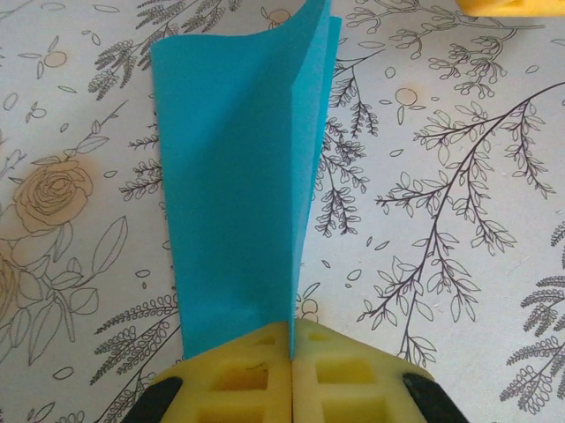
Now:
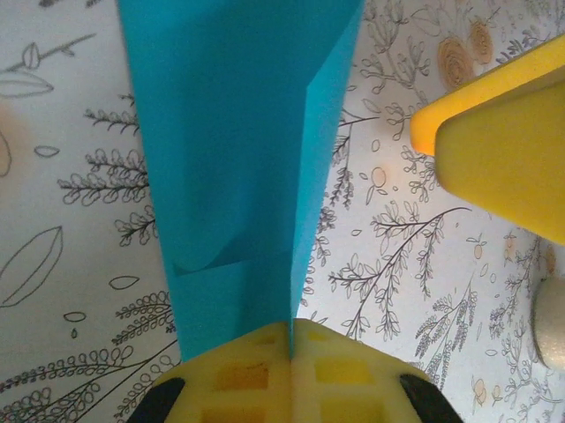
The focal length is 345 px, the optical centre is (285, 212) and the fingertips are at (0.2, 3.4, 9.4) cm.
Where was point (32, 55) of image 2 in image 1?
[96, 126]
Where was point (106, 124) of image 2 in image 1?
[142, 146]
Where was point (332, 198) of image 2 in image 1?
[353, 132]
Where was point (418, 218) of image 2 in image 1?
[485, 116]
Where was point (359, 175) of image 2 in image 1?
[379, 103]
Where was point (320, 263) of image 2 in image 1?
[359, 191]
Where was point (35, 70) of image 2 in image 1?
[98, 133]
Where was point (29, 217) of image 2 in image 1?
[106, 215]
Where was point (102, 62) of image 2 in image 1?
[134, 112]
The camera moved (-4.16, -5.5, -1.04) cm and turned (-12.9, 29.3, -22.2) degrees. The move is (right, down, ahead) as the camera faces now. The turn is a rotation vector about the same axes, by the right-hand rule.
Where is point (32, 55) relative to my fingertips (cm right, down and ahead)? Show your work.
In image 1: (96, 126)
Lens distortion: small
With the camera's turn undone = (96, 126) rotated by (12.9, -29.3, 22.2) degrees = (-205, -232)
Shift in y = -232 - 55 = -287 px
Pixels from centre = -232 - 212 = -444 px
Depth = (focal length * move down - pixels from centre * move ahead) / shift = (345 * (-5.5) - (-444) * (-1.04)) / (-287) = (-1897.5 - 461.76) / (-287) = -2359.26 / (-287) = 8.2 cm
Right of the camera = (x - centre x) * depth / focal length = (32 - 285) * 8.2 / 345 = -6.0 cm
Down from the camera = (y - centre y) * depth / focal length = (55 - 212) * 8.2 / 345 = -3.7 cm
From the fingertips = (right, down, depth) - fingertips = (-6.0, -3.7, 8.2) - (0.2, 3.4, 9.4) = (-6.2, -7.1, -1.2) cm
Between the fingers? no
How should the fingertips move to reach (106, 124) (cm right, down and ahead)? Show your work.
In image 1: (142, 146)
Lens distortion: small
With the camera's turn undone = (142, 146) rotated by (12.9, -29.3, 22.2) degrees = (-99, -126)
Shift in y = -126 - 124 = -250 px
Pixels from centre = -126 - 212 = -338 px
Depth = (focal length * move down - pixels from centre * move ahead) / shift = (345 * (-5.5) - (-338) * (-1.04)) / (-250) = (-1897.5 - 351.52) / (-250) = -2249.02 / (-250) = 9.0 cm
Right of the camera = (x - centre x) * depth / focal length = (106 - 285) * 9.0 / 345 = -4.7 cm
Down from the camera = (y - centre y) * depth / focal length = (124 - 212) * 9.0 / 345 = -2.3 cm
From the fingertips = (right, down, depth) - fingertips = (-4.7, -2.3, 9.0) - (0.2, 3.4, 9.4) = (-4.9, -5.7, -0.4) cm
Between the fingers? no
